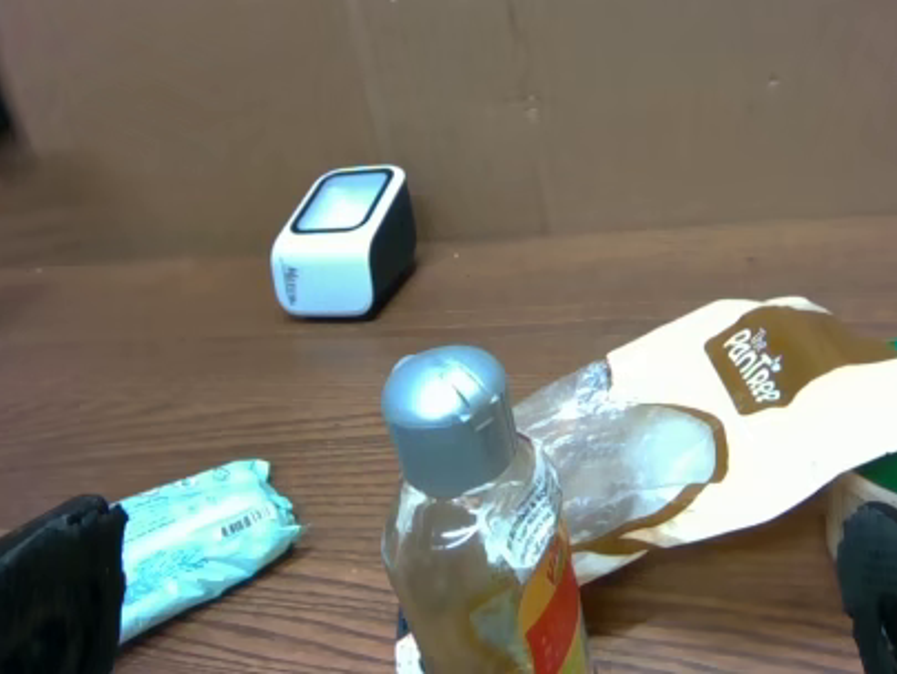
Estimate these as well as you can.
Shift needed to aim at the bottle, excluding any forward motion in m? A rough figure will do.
left 0.01; down 0.06
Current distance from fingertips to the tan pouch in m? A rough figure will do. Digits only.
0.22
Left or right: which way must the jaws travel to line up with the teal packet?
left
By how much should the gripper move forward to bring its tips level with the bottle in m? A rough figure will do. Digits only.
0.06
